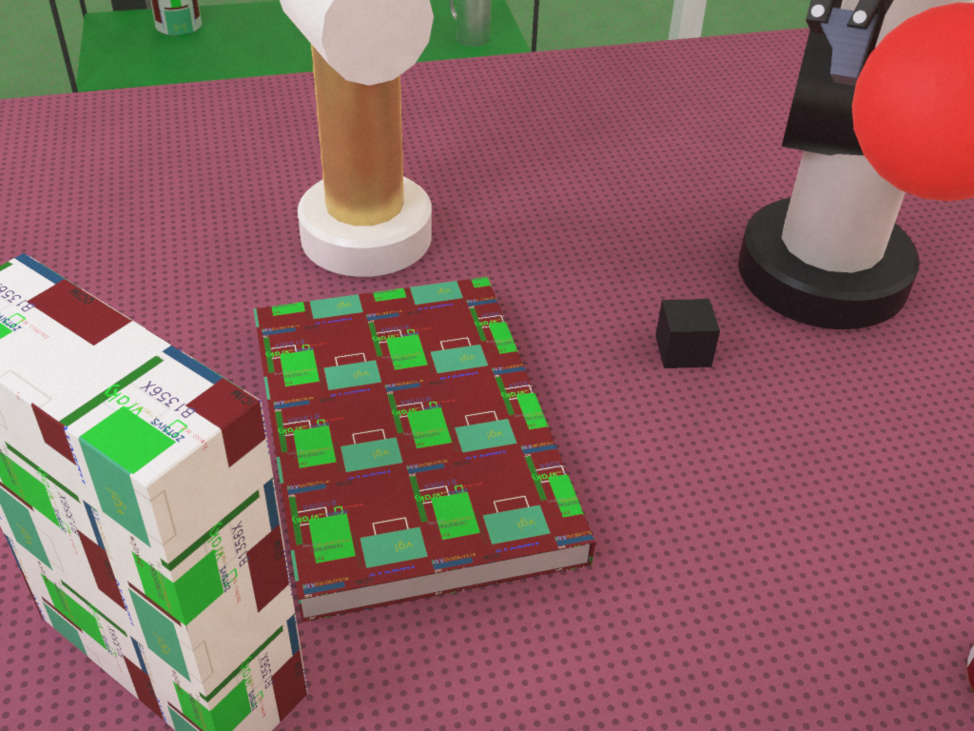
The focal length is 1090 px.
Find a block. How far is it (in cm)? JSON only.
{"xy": [687, 333], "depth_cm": 74.4}
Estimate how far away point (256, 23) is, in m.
2.15
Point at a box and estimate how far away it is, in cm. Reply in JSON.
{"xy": [144, 508], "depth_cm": 40.4}
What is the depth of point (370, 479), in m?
0.66
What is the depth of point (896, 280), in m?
0.79
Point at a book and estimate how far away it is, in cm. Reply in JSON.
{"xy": [412, 449], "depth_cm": 67.3}
